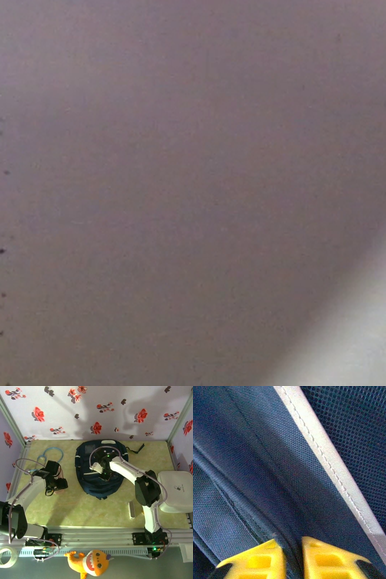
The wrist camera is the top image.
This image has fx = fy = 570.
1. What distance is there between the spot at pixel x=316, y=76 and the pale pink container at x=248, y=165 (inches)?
0.4 inches
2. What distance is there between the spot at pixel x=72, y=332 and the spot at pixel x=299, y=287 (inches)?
0.9 inches
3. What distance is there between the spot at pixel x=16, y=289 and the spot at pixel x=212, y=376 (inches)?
0.9 inches
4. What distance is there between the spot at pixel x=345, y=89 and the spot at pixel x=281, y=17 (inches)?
0.3 inches
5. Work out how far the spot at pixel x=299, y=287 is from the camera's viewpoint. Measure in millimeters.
56 millimeters
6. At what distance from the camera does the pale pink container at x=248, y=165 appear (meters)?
0.053 meters
